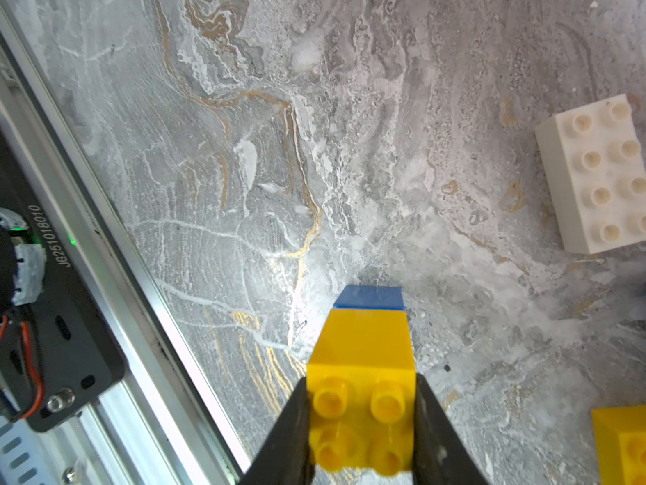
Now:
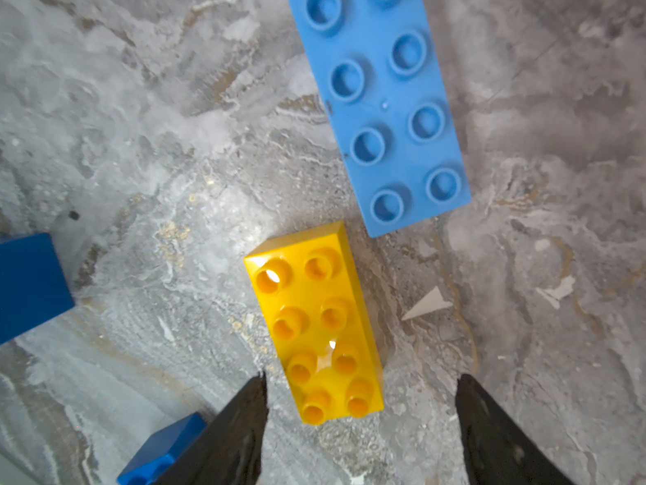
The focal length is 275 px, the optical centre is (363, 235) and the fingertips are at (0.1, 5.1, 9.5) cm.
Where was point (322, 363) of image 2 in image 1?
out of view
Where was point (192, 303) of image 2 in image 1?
[518, 447]
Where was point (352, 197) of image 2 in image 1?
out of view
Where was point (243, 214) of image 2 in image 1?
[577, 388]
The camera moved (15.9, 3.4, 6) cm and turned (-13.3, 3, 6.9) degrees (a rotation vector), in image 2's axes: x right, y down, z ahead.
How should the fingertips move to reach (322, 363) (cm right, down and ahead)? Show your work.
Same point in image 1: out of view, so can't triangulate
Depth by eye ~ 9.8 cm
Right of the camera ~ -1.5 cm
Down from the camera ~ 4.3 cm
From the fingertips = (right, down, depth) - fingertips = (-1.5, 4.3, 9.8) - (0.1, 5.1, 9.5) = (-1.6, -0.8, 0.3) cm
Would closing now pinch that exact spot? maybe
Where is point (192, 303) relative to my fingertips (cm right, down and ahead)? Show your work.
Same point in image 1: (518, 447)
Lens distortion: small
With the camera's turn undone = (518, 447) rotated by (13.3, -3, -6.9) degrees = (499, 340)
Disparity in x = 499 - 192 = 307 px
Pixels from centre = 499 - 363 = 136 px
Depth = (focal length * move right - pixels from centre * move ahead) / disparity = (275 * 15.9 - 136 * 6) / 307 = (4372.5 - 816) / 307 = 3556.5 / 307 = 11.6 cm
Right of the camera ~ -7.2 cm
Down from the camera ~ 2.7 cm
From the fingertips = (right, down, depth) - fingertips = (-7.2, 2.7, 11.6) - (0.1, 5.1, 9.5) = (-7.3, -2.4, 2.1) cm
Would closing now pinch that exact spot? no
